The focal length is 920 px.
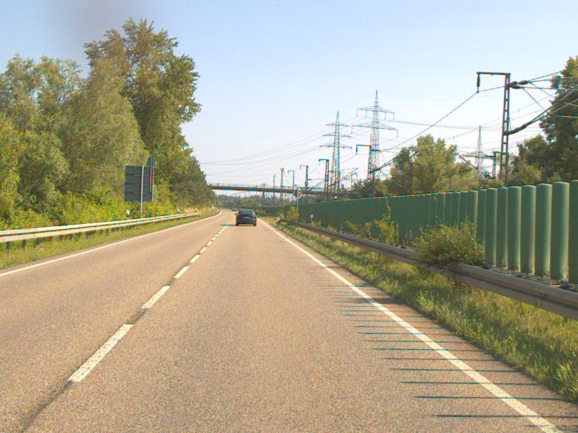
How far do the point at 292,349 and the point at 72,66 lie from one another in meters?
59.6

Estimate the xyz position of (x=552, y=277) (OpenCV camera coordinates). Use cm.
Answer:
(346, 76, 1219)

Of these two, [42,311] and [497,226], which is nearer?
[42,311]

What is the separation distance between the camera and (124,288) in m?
17.2

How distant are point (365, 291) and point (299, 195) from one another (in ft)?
169

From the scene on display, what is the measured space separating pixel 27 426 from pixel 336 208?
111ft

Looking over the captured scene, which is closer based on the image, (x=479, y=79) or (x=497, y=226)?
(x=497, y=226)

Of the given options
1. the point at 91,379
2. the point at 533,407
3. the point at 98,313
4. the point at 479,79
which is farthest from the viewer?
the point at 479,79

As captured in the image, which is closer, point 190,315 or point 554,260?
point 554,260

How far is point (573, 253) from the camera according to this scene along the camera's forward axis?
11.2 m

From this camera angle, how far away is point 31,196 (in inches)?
2318

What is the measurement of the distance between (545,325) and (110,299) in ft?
23.5

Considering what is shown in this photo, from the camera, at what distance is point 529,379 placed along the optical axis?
8.64m

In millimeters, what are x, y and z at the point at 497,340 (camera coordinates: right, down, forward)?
(2332, 1322, 10400)

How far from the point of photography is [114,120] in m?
67.5

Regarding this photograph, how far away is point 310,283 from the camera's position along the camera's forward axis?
19.4 meters

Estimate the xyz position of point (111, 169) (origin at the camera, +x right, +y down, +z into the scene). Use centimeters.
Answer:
(-1266, -320, 6535)

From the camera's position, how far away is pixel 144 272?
21.3 m

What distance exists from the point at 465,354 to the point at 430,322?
3014mm

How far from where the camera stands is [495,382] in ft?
27.7

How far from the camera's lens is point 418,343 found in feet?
35.7

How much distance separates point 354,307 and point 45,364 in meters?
6.81

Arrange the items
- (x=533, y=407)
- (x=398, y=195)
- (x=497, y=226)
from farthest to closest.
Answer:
(x=398, y=195) → (x=497, y=226) → (x=533, y=407)
